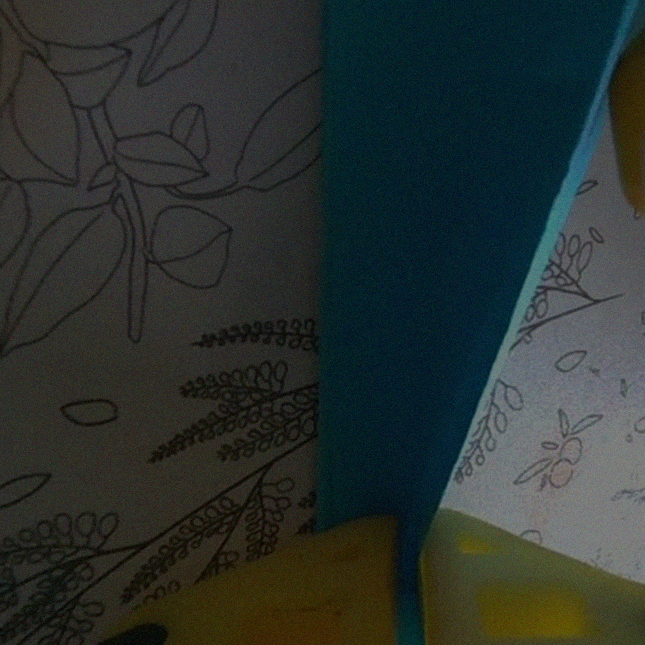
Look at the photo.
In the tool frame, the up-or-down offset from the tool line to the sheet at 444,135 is 5.4 centimetres up.
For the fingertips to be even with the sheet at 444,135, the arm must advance 1.1 centimetres.
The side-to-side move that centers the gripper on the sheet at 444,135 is 0.4 centimetres to the right.
